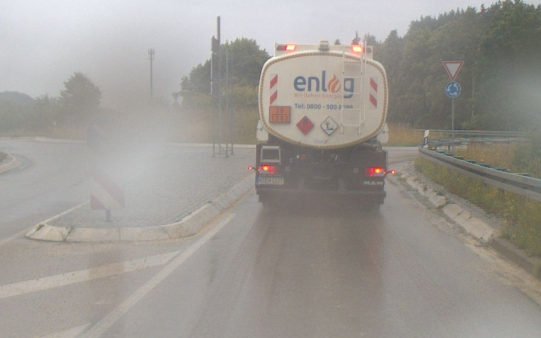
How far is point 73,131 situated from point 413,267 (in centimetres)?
651

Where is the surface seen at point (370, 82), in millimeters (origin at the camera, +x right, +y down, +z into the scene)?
(1834, -1514, 16793)

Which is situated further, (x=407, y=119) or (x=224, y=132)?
(x=407, y=119)

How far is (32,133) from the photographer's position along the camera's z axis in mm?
13599

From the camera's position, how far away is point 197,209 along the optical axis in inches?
550

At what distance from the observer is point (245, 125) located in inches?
666

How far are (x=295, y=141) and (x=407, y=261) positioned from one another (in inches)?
114

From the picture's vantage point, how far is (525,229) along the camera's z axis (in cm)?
1236

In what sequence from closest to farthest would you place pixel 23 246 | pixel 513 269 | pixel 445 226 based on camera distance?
pixel 513 269
pixel 23 246
pixel 445 226

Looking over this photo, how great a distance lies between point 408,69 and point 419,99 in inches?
22.4

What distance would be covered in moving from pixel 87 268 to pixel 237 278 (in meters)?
2.22

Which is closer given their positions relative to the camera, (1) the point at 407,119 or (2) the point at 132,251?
(2) the point at 132,251

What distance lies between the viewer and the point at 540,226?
13030mm

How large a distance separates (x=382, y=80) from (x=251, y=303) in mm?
4541

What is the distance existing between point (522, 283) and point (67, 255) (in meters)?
6.75

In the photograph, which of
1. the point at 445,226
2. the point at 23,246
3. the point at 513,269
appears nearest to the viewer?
the point at 513,269

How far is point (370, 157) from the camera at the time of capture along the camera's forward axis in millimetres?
16771

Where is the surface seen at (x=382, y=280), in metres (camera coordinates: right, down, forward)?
(2.01, 1.92, 16.66)

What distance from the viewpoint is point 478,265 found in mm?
11133

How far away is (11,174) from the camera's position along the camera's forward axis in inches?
535

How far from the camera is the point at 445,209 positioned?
16.5 meters

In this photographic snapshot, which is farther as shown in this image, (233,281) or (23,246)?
(233,281)

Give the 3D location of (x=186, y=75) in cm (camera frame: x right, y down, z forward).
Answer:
(-125, -134, 1387)
